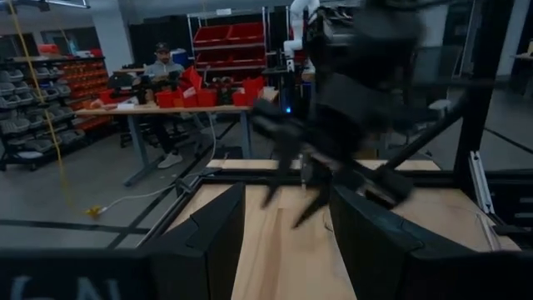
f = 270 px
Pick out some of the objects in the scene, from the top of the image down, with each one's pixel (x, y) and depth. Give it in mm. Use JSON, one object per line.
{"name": "red plastic bin", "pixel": [253, 32], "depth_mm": 4010}
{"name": "red plastic bin", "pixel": [214, 35], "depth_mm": 4171}
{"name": "red plastic bin", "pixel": [241, 57], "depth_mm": 4159}
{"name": "red plastic bin", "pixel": [219, 58], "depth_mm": 4223}
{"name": "gray storage bin", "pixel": [20, 87], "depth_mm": 3131}
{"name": "gray storage bin", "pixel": [64, 91], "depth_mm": 3621}
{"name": "gray storage bin", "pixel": [52, 93], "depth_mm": 3516}
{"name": "wooden workbench", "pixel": [271, 94], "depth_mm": 2573}
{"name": "orange storage bin", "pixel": [206, 97], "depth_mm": 2242}
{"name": "gray storage bin", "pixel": [25, 98], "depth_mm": 3194}
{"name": "gray storage bin", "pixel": [67, 112], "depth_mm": 3631}
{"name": "gray storage bin", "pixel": [36, 120], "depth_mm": 3365}
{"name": "gray storage bin", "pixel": [43, 145], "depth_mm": 3406}
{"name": "wooden workbench", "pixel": [277, 262], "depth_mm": 515}

